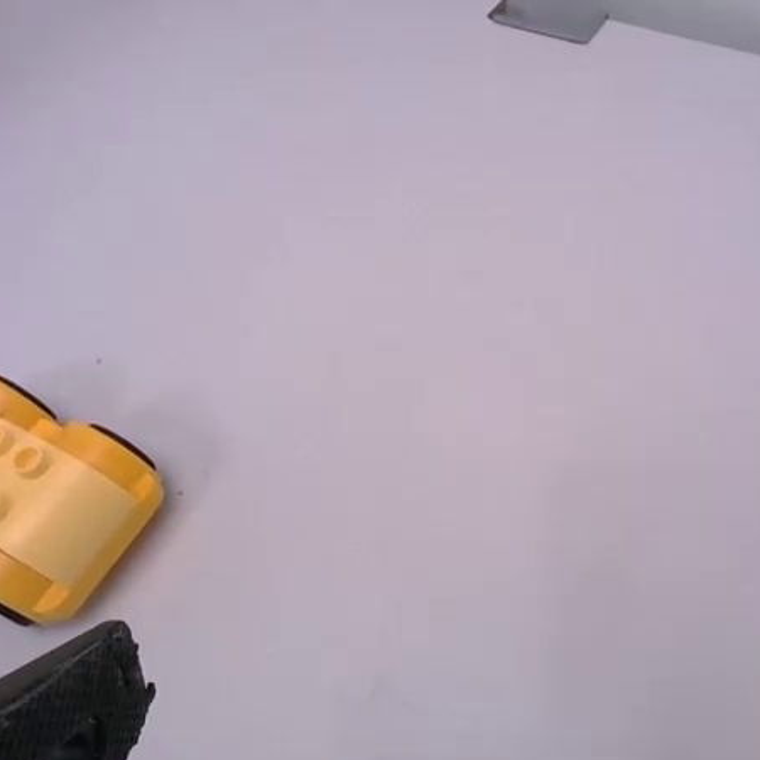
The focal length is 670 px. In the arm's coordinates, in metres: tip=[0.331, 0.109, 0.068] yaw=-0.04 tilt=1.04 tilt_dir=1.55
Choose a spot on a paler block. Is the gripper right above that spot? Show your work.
Paler block: pixel (56, 522)
Spot straight below the gripper: (480, 751)
Error right in the image ≈ -0.120 m
Error up in the image ≈ 0.056 m
Image right, in the arm's axes = (cos(yaw), sin(yaw)) = (cos(-0.04), sin(-0.04)) = (0.999, -0.040)
Image up, in the arm's axes = (-sin(yaw), cos(yaw)) = (0.040, 0.999)
Move = error right * image right + error up * image up = -0.120 * (0.999, -0.040) + 0.056 * (0.040, 0.999) = (-0.118, 0.061) m
Goal = tip + move = (0.331, 0.109) + (-0.118, 0.061) = (0.213, 0.170) m
Distance to move = sqrt((-0.118)^2 + 0.061^2) = 0.133 m
Lined up (within 0.02 m)? 0.133 >= 0.02, so no
